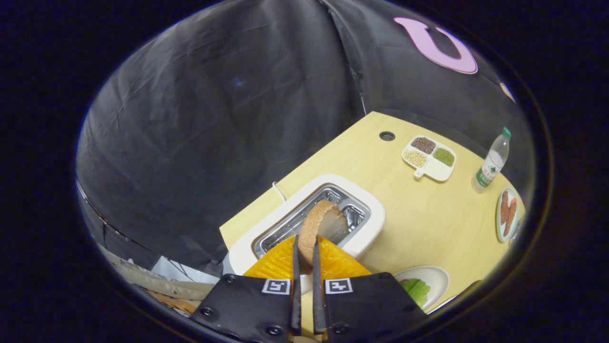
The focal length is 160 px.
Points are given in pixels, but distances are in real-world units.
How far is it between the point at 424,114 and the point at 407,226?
0.514 meters

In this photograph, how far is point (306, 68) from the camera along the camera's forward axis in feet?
1.601

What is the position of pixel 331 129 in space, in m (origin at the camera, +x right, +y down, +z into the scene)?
(0.108, -0.259, 0.703)

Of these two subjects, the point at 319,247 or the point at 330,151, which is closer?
the point at 319,247

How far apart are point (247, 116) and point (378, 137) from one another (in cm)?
48.8

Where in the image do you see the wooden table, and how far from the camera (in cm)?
[418, 209], 27.6 cm

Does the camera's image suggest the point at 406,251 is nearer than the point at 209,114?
Yes

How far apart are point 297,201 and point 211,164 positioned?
546mm

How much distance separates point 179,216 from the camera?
59.5 centimetres

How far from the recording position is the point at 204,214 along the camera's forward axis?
26.62 inches

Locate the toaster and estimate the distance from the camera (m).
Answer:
(370, 230), 0.142 m

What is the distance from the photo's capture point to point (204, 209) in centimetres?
66.1

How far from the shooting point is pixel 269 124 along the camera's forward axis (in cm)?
59.3

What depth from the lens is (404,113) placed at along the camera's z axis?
0.523m

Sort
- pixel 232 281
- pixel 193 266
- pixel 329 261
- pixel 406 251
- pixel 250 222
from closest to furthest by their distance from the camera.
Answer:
1. pixel 232 281
2. pixel 329 261
3. pixel 406 251
4. pixel 250 222
5. pixel 193 266

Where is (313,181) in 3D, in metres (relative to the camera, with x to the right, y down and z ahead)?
(0.006, 0.007, 0.212)

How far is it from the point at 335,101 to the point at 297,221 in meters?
0.631

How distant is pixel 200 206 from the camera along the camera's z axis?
63.9cm

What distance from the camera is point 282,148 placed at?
0.683 m
